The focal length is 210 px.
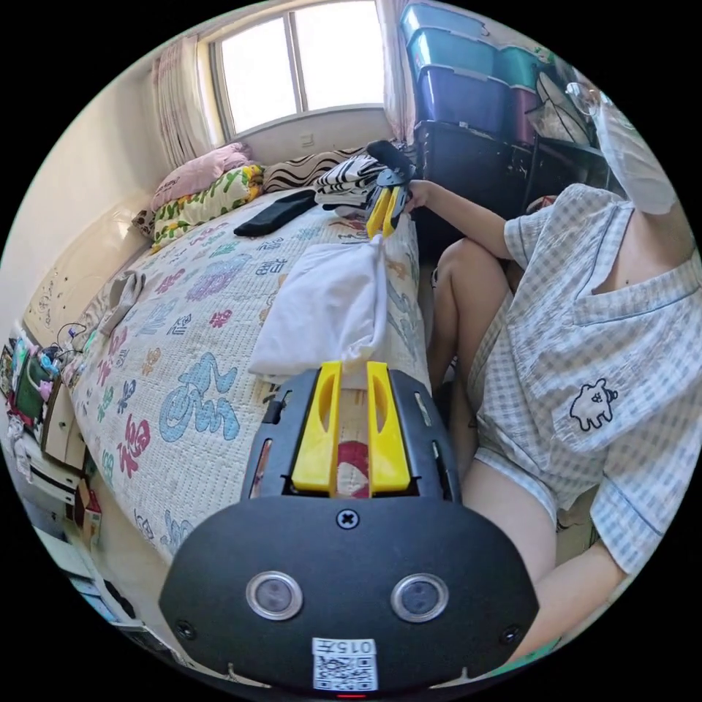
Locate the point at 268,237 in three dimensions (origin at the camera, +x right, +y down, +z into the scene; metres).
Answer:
(-0.257, -0.356, 0.516)

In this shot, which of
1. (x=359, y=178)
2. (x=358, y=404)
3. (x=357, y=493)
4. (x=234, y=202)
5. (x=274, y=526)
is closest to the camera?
(x=274, y=526)

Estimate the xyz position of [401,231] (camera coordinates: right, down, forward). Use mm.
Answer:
(131, -349, 498)

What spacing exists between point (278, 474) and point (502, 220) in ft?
1.884

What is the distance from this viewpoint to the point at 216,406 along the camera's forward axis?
239mm

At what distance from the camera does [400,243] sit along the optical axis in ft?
1.468

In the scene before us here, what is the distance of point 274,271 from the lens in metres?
0.399

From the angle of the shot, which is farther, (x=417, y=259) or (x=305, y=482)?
(x=417, y=259)

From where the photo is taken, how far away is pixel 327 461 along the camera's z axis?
6.7 cm

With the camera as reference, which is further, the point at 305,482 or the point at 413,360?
the point at 413,360

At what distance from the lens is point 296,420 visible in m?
0.081

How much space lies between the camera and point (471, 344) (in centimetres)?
46.2

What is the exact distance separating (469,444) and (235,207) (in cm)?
166.0

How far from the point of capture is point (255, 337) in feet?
0.977

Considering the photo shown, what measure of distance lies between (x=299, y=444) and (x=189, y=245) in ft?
3.565

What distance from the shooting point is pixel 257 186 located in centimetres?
103.5

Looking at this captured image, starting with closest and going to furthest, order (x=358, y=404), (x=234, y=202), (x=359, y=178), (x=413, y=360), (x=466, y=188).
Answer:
(x=358, y=404) < (x=413, y=360) < (x=359, y=178) < (x=466, y=188) < (x=234, y=202)

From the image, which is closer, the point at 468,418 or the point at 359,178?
the point at 359,178

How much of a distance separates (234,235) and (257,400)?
2.201ft

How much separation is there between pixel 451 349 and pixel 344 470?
0.464 meters

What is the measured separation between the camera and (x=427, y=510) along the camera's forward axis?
0.152ft

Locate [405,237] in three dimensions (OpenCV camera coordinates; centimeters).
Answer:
(13.7, -32.3, 48.7)

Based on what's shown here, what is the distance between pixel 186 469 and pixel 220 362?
6.51 inches
